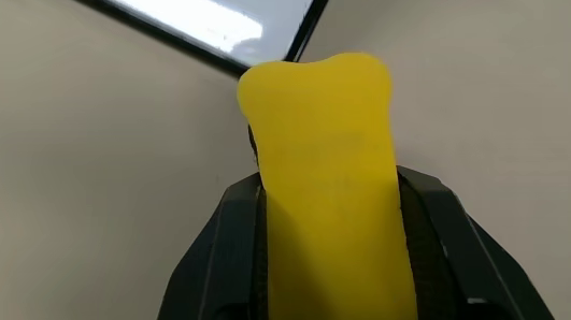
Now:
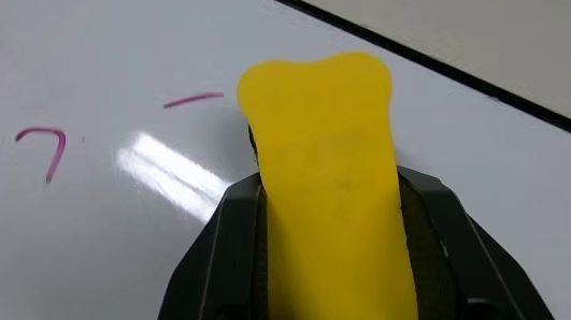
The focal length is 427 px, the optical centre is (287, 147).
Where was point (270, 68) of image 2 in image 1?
moved
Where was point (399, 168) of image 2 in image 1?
on the gripper
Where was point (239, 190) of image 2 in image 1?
on the gripper
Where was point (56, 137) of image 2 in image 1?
out of view
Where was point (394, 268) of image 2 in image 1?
moved
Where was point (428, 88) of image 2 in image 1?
out of view
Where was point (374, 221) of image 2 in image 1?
moved
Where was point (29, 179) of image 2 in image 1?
out of view
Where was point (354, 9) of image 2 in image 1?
out of view
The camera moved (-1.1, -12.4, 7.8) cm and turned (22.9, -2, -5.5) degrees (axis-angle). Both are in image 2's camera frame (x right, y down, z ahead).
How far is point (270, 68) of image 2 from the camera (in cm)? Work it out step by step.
In image 1: it moved, so can't triangulate
Estimated depth ≈ 10.4 cm
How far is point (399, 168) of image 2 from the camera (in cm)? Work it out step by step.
In image 1: it moves with the camera, so can't triangulate
Estimated depth ≈ 10.1 cm
